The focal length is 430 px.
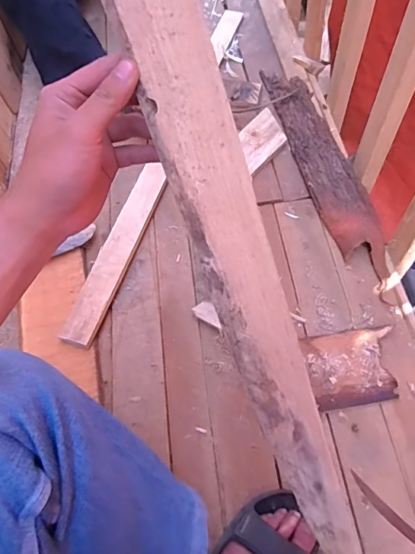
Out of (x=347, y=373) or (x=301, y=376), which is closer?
(x=301, y=376)

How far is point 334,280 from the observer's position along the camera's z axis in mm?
766

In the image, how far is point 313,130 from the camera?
0.865m

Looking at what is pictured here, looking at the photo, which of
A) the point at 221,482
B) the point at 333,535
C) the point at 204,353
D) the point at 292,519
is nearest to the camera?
the point at 333,535

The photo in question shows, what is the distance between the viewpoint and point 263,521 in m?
0.601

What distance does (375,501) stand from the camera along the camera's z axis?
47.3 centimetres

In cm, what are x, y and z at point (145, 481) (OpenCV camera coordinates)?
(-6.1, 20.1, 46.4)

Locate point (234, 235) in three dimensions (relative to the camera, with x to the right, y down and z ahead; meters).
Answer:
(0.022, -0.036, 0.334)

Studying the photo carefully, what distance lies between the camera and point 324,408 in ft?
2.237

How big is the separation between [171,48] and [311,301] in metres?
0.562

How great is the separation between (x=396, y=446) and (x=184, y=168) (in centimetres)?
55.9

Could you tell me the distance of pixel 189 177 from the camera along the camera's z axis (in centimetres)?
30.7

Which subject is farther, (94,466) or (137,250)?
(137,250)

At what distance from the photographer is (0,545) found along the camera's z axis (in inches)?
12.72

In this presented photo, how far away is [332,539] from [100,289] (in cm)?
49.1

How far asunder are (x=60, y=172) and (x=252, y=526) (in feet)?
1.727

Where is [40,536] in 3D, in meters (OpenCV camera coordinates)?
(-0.119, 0.184, 0.341)

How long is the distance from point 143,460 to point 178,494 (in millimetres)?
76

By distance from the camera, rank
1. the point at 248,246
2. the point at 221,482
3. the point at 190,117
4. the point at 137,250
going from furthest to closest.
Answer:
the point at 137,250
the point at 221,482
the point at 248,246
the point at 190,117

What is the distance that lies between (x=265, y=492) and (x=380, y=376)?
246 millimetres

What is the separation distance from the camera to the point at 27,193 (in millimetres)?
276

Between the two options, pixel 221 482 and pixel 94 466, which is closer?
pixel 94 466

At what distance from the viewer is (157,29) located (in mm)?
261
